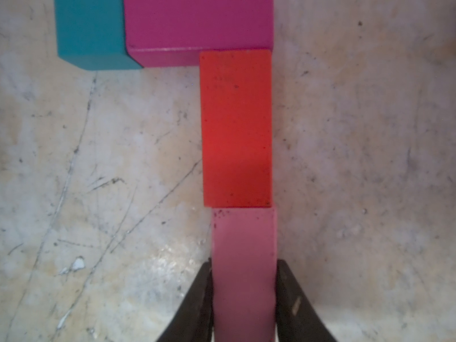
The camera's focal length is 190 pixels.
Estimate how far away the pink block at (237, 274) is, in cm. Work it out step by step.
True span ≈ 2.7 cm
Opposite edges: (212, 275), (275, 274)
Apparent span = √((275 − 212)² + (275 − 274)²) = 63 px
Depth = focal length × true span ÷ apparent span = 190 × 2.7 ÷ 63 = 8.1 cm
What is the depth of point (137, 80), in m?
0.094
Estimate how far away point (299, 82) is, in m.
0.092
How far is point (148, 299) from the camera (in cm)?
10.2
